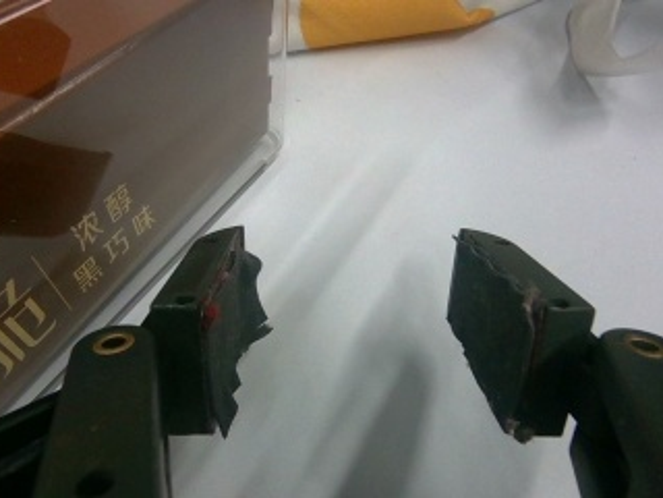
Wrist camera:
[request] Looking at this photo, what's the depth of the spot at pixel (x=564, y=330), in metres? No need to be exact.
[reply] Approximately 0.07m
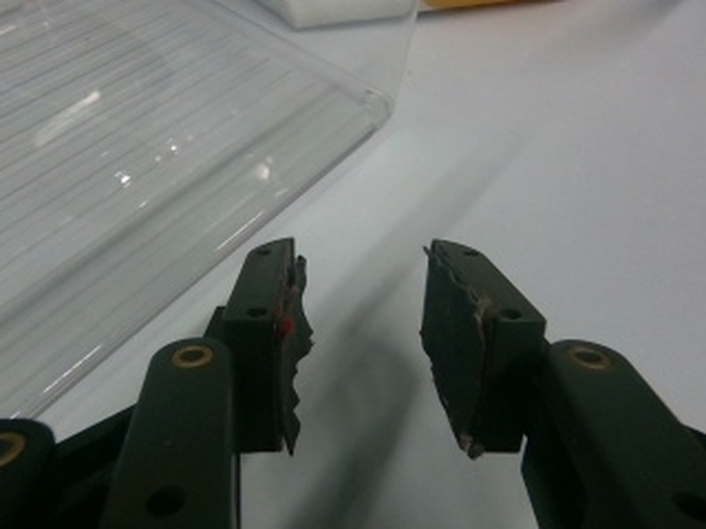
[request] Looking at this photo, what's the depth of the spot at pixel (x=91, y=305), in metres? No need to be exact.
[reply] Approximately 0.11m
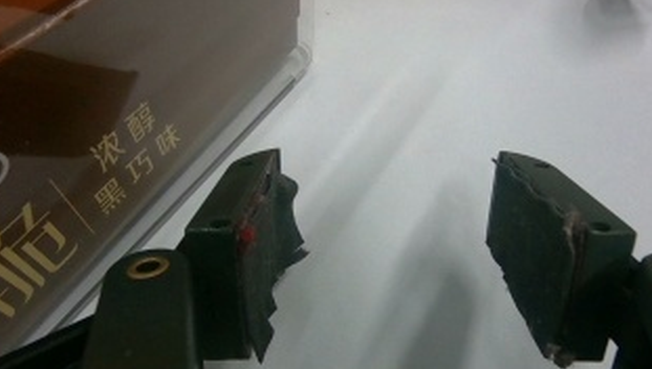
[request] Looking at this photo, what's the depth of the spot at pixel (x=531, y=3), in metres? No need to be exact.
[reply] Approximately 0.18m
